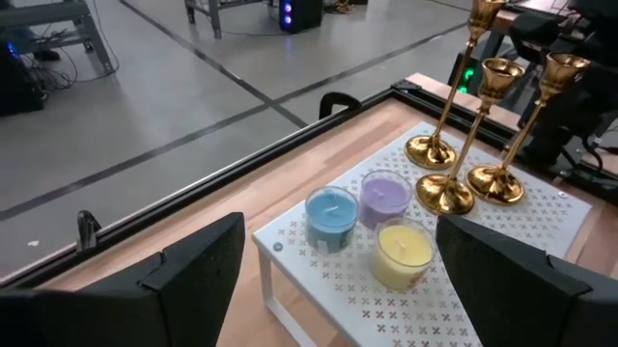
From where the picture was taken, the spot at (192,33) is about 11.2 feet away.
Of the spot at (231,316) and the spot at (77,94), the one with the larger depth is the spot at (77,94).
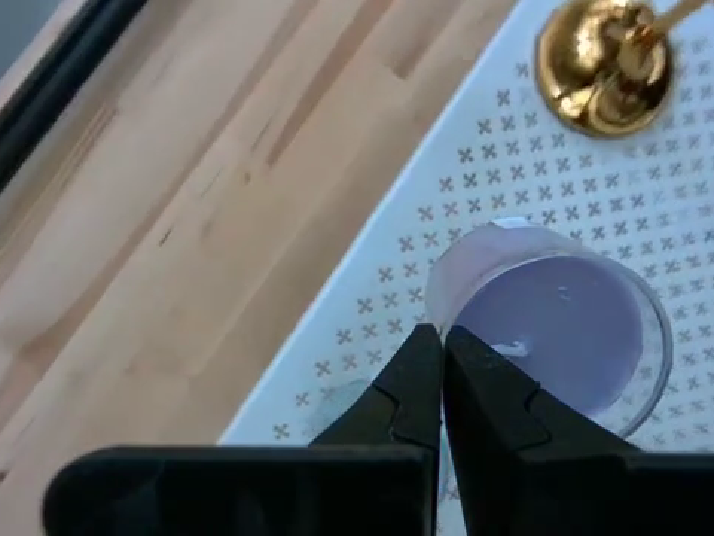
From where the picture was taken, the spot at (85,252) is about 1.2 feet away.
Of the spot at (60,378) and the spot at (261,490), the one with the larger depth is the spot at (60,378).
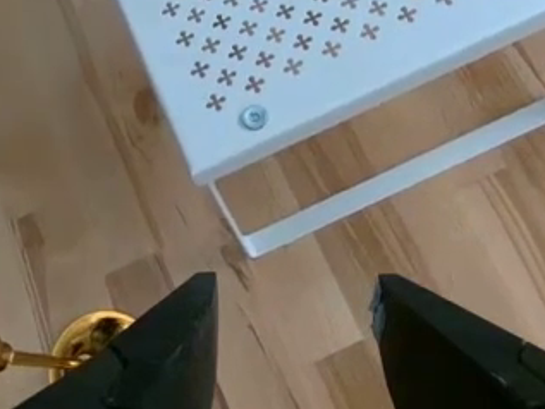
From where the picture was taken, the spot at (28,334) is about 1.1 feet away.
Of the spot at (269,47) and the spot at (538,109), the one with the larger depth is the spot at (538,109).
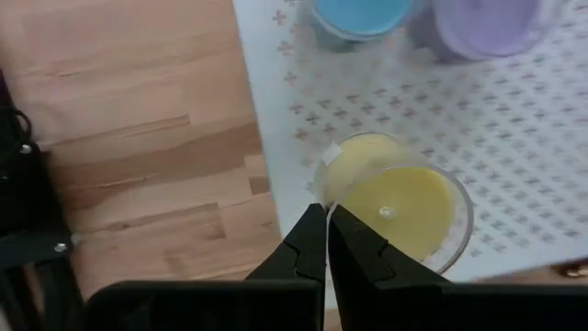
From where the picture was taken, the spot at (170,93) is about 1.0 feet away.
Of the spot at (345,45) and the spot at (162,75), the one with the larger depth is the spot at (162,75).
